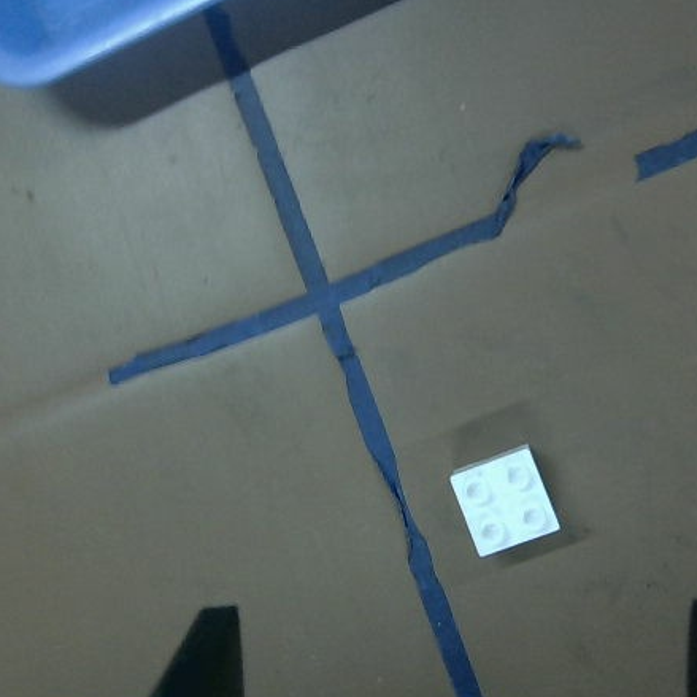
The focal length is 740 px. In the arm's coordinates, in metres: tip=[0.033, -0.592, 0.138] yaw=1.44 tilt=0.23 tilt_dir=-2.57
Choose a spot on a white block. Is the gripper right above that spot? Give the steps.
White block: pixel (500, 491)
Where the gripper would land: (487, 532)
Offset right in the picture ≈ 0.006 m
Offset up in the picture ≈ 0.015 m
Picture right, in the arm's axes = (cos(yaw), sin(yaw)) = (cos(1.44), sin(1.44)) = (0.130, 0.991)
Picture up, in the arm's axes = (-sin(yaw), cos(yaw)) = (-0.991, 0.130)
Move = offset right * picture right + offset up * picture up = 0.006 * (0.130, 0.991) + 0.015 * (-0.991, 0.130) = (-0.014, 0.008) m
Goal = tip + move = (0.033, -0.592) + (-0.014, 0.008) = (0.019, -0.584) m
Length of the move = sqrt((-0.014)^2 + 0.008^2) = 0.016 m
Lined up (within 0.02 m)? 0.016 < 0.02, so yes
